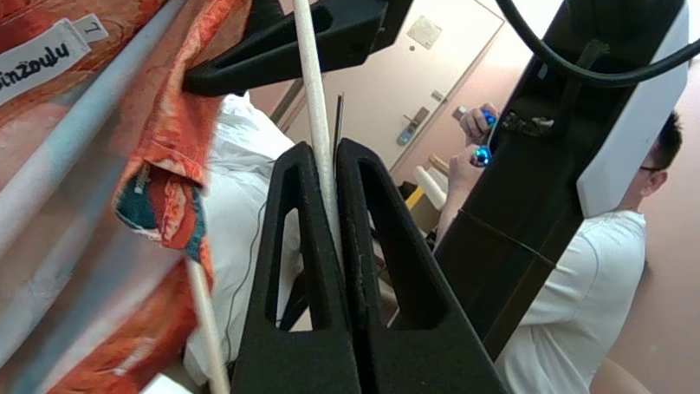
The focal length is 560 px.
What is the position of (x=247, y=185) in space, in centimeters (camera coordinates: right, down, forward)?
(-26.1, -3.0, 137.7)

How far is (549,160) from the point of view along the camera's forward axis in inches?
15.11

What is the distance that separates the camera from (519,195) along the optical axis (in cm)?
39.2

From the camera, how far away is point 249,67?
17.9cm

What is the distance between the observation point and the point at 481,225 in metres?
0.40

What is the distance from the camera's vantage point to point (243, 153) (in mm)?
1446

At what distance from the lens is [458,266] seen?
40.8 centimetres

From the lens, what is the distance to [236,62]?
7.01 inches

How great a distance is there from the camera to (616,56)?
0.37 meters

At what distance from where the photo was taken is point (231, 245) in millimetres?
1252

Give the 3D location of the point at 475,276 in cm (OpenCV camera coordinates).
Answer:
(8.5, 5.5, 40.1)
